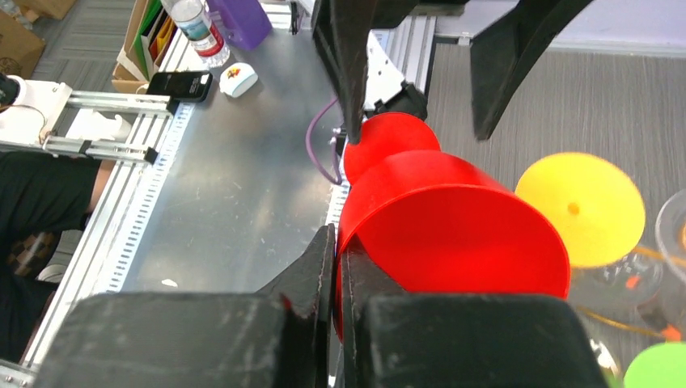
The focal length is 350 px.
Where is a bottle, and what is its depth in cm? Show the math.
Position in the image: (198, 27)
Opposite edges: (186, 37), (210, 20)
Size in pixels = √((210 − 186)² + (37 − 20)²) = 29 px
Actual size ≈ 5.8 cm
Depth = focal length × actual size ÷ size in pixels = 350 × 5.8 ÷ 29 = 70.0 cm
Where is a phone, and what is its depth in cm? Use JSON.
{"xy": [184, 85], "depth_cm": 73.9}
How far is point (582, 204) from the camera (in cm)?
22.5
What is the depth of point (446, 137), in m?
0.622
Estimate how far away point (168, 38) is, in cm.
109.8
